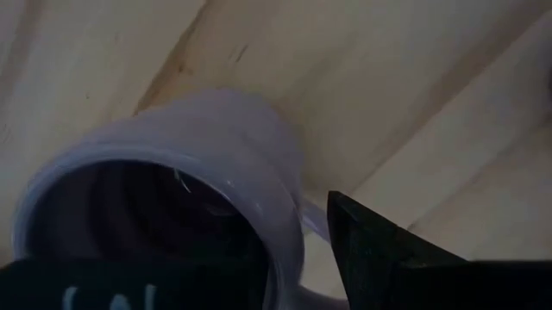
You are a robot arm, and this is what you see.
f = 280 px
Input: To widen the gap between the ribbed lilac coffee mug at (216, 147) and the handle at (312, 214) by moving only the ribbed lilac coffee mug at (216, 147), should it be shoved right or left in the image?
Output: Left.
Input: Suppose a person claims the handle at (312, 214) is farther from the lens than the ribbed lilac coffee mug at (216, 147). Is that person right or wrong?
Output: Right.
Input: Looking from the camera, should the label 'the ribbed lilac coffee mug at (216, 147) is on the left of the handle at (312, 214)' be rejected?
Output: No.
